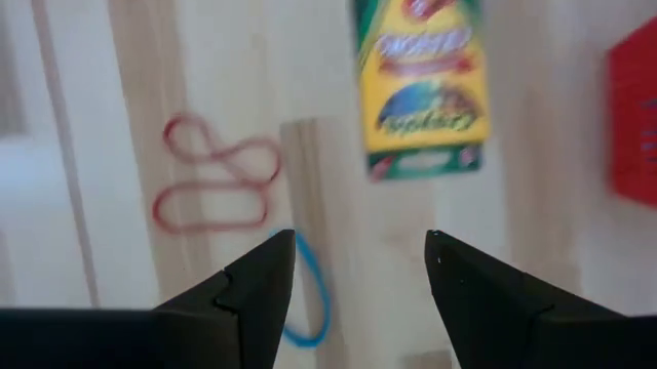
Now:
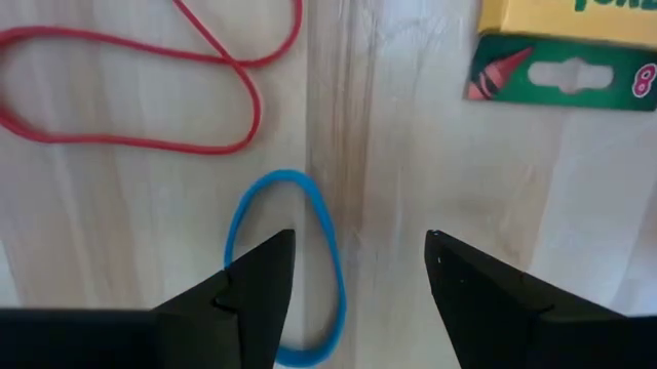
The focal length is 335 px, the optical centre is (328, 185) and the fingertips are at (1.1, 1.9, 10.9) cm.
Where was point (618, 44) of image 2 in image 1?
[443, 143]
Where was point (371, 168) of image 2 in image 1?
[328, 224]
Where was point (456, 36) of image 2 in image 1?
[356, 156]
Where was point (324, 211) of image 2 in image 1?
[308, 250]
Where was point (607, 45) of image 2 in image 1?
[437, 145]
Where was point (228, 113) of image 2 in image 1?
[252, 208]
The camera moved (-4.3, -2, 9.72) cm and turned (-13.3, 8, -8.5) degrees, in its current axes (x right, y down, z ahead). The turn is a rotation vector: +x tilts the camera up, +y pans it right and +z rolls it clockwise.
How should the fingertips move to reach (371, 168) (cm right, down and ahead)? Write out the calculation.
Match in image 1: (328, 224)
Lens distortion: small
Without the rotation = (328, 224) rotated by (13.3, -8, 8.5) degrees = (281, 142)
Shift in x = 281 - 371 = -90 px
Pixels from centre = 281 - 328 = -47 px
Depth = (focal length * move right - pixels from centre * move ahead) / shift = (335 * (-4.3) - (-47) * 9.72) / (-90) = (-1440.5 - (-456.84)) / (-90) = -983.66 / (-90) = 10.9 cm
Right of the camera = (x - centre x) * depth / focal length = (371 - 328) * 10.9 / 335 = 1.4 cm
Down from the camera = (y - centre y) * depth / focal length = (168 - 185) * 10.9 / 335 = -0.6 cm
From the fingertips = (right, down, depth) - fingertips = (1.4, -0.6, 10.9) - (1.1, 1.9, 10.9) = (0.3, -2.5, 0.0) cm
Between the fingers? no
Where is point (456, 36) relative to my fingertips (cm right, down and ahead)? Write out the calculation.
Match in image 1: (356, 156)
Lens distortion: small
Without the rotation = (356, 156) rotated by (13.3, -8, 8.5) degrees = (319, 76)
Shift in x = 319 - 456 = -137 px
Pixels from centre = 319 - 328 = -9 px
Depth = (focal length * move right - pixels from centre * move ahead) / shift = (335 * (-4.3) - (-9) * 9.72) / (-137) = (-1440.5 - (-87.48)) / (-137) = -1353.02 / (-137) = 9.9 cm
Right of the camera = (x - centre x) * depth / focal length = (456 - 328) * 9.9 / 335 = 3.8 cm
Down from the camera = (y - centre y) * depth / focal length = (36 - 185) * 9.9 / 335 = -4.4 cm
From the fingertips = (right, down, depth) - fingertips = (3.8, -4.4, 9.9) - (1.1, 1.9, 10.9) = (2.7, -6.3, -1.0) cm
Between the fingers? no
